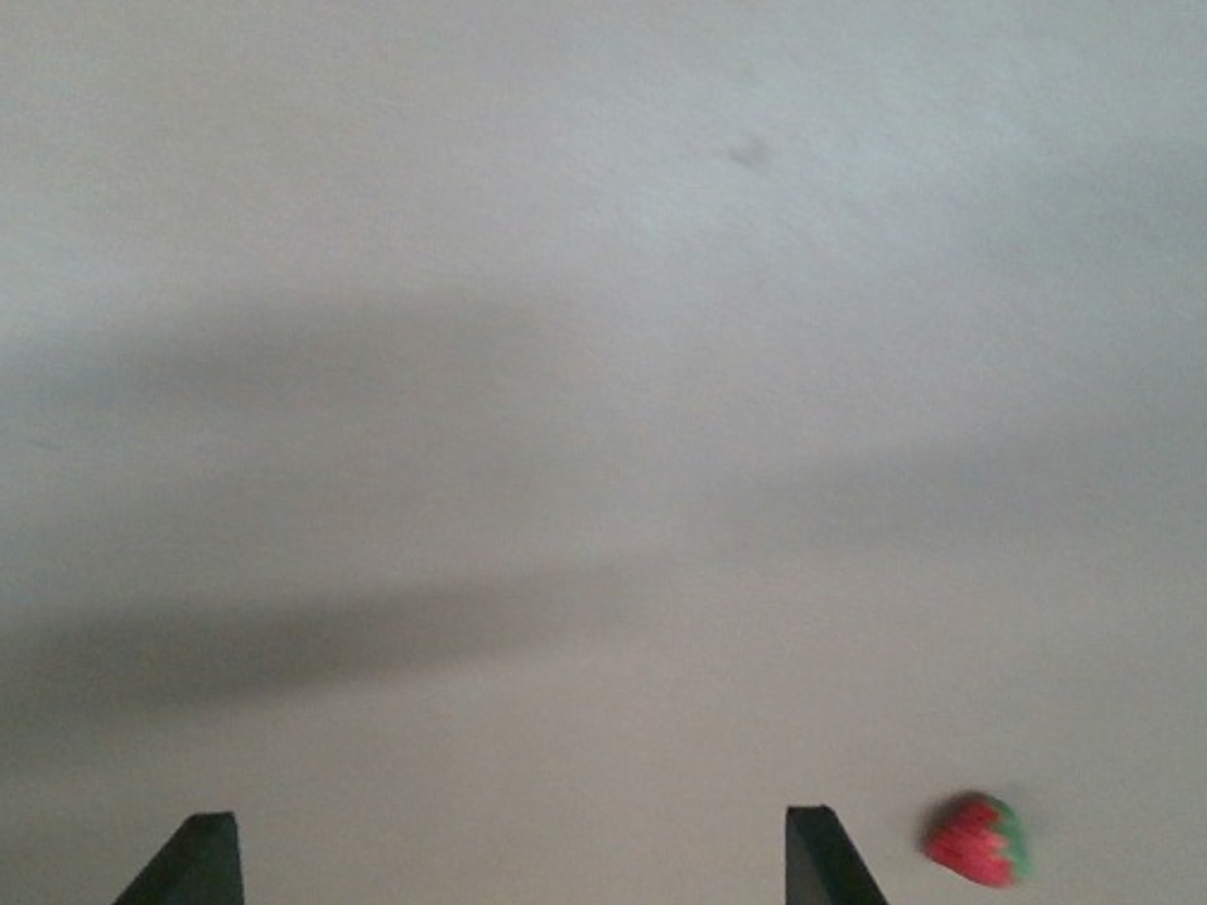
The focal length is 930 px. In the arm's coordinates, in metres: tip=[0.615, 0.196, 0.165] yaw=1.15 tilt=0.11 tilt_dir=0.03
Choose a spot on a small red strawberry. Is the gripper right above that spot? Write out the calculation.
Small red strawberry: at (978, 841)
Spot straight below the gripper: (517, 550)
Error right in the image ~ 0.176 m
Error up in the image ~ -0.119 m
Image right, in the arm's axes = (cos(yaw), sin(yaw)) = (cos(1.15), sin(1.15)) = (0.408, 0.913)
Image up, in the arm's axes = (-sin(yaw), cos(yaw)) = (-0.913, 0.408)
Move = error right * image right + error up * image up = 0.176 * (0.408, 0.913) + (-0.119) * (-0.913, 0.408) = (0.180, 0.112) m
Target = tip + move = (0.615, 0.196) + (0.180, 0.112) = (0.795, 0.308) m
Distance to move = sqrt(0.180**2 + 0.112**2) = 0.212 m
Lined up (within 0.02 m)? 0.212 >= 0.02, so no
